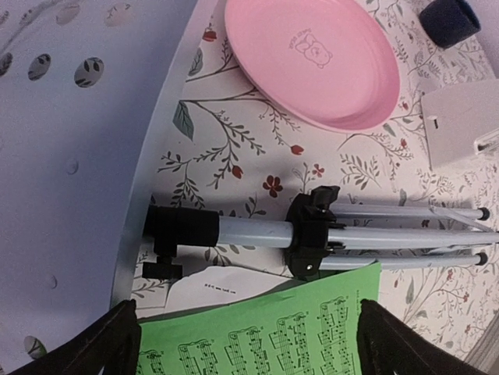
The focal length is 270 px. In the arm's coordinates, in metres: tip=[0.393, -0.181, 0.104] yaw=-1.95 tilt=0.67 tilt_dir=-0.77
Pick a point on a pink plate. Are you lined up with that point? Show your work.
Pink plate: pixel (317, 56)
Spot straight below the gripper: (210, 276)
Error right in the picture ≈ 0.102 m
Error up in the picture ≈ 0.204 m
Picture right, in the arm's axes = (cos(yaw), sin(yaw)) = (cos(-1.95), sin(-1.95)) = (-0.370, -0.929)
Picture up, in the arm's axes = (-sin(yaw), cos(yaw)) = (0.929, -0.370)
Move = error right * picture right + error up * picture up = 0.102 * (-0.370, -0.929) + 0.204 * (0.929, -0.370) = (0.152, -0.170) m
Target = tip + move = (0.393, -0.181) + (0.152, -0.170) = (0.545, -0.351) m
Distance to move = sqrt(0.152^2 + (-0.170)^2) = 0.228 m
Lined up (within 0.02 m)? 0.228 >= 0.02, so no
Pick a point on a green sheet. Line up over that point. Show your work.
Green sheet: pixel (299, 330)
Spot straight below the gripper: (210, 276)
Error right in the picture ≈ 0.073 m
Error up in the picture ≈ -0.052 m
Picture right, in the arm's axes = (cos(yaw), sin(yaw)) = (cos(-1.95), sin(-1.95)) = (-0.370, -0.929)
Picture up, in the arm's axes = (-sin(yaw), cos(yaw)) = (0.929, -0.370)
Move = error right * picture right + error up * picture up = 0.073 * (-0.370, -0.929) + (-0.052) * (0.929, -0.370) = (-0.075, -0.049) m
Target = tip + move = (0.393, -0.181) + (-0.075, -0.049) = (0.318, -0.230) m
Distance to move = sqrt((-0.075)^2 + (-0.049)^2) = 0.090 m
Lined up before moving (within 0.02 m)? 0.090 >= 0.02, so no
